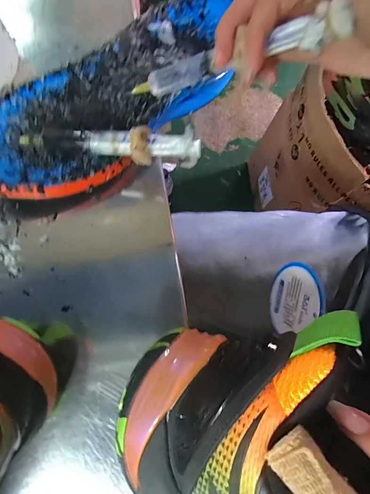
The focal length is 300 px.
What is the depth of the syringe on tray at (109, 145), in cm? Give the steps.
Endpoints: (19, 143), (195, 135)
Physical size ≈ 13.3 cm
Size in the image = √((195 - 19)² + (143 - 135)²) = 176 px
Distance from the camera = focal length · physical size / size in the image = 300 · 13.3 / 176 = 22.7 cm
